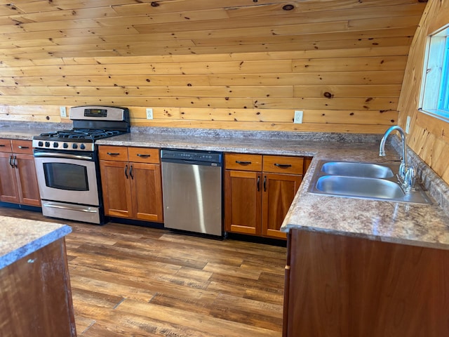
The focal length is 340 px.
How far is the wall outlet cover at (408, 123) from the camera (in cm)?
249.7
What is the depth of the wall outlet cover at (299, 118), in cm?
324.4
